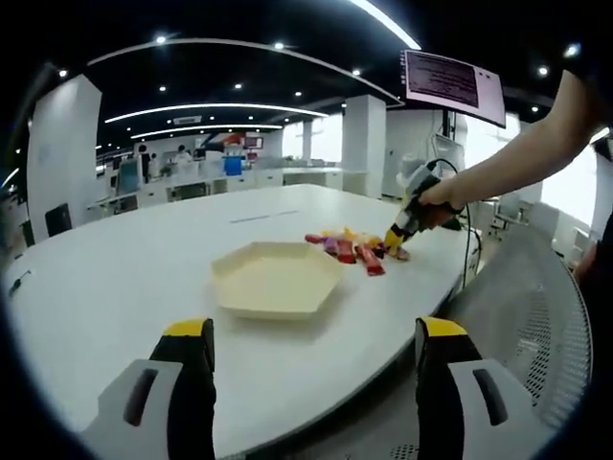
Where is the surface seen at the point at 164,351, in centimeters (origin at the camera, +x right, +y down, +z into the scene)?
(-6.7, 5.3, 6.1)

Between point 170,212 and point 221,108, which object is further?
point 221,108

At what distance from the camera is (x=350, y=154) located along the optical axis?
4.362 metres

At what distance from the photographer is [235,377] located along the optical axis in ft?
0.501

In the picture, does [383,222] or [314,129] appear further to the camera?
[314,129]

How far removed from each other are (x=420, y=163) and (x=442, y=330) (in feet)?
1.123

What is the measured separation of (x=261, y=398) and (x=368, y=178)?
176.18 inches

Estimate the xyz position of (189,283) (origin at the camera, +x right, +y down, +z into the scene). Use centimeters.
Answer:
(-21.4, 8.5, 29.3)

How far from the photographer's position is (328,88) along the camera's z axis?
371.3cm

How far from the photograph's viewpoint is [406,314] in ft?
0.810

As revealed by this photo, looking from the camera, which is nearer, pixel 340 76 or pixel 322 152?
pixel 340 76

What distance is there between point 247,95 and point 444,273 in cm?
526.1

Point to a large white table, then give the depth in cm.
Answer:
(144, 268), 30.9 cm

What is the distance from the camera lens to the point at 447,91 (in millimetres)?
626

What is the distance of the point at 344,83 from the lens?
11.229 feet

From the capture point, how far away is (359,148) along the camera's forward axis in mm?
4119

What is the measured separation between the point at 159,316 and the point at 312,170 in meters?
3.452

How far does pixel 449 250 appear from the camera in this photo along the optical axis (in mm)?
445

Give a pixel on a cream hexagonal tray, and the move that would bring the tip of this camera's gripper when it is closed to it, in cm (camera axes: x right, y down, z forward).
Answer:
(277, 280), offset (-5.7, 2.5, 19.4)
